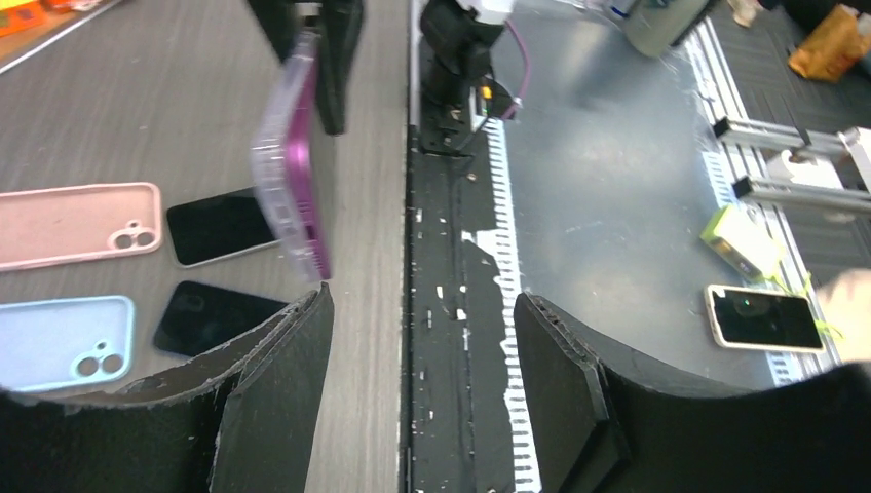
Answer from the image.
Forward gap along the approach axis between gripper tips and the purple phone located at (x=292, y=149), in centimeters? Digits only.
4.3
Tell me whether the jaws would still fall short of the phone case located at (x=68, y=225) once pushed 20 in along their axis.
no
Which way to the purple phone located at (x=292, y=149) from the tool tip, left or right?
left
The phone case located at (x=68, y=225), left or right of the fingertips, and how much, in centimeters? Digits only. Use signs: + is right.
-34.4
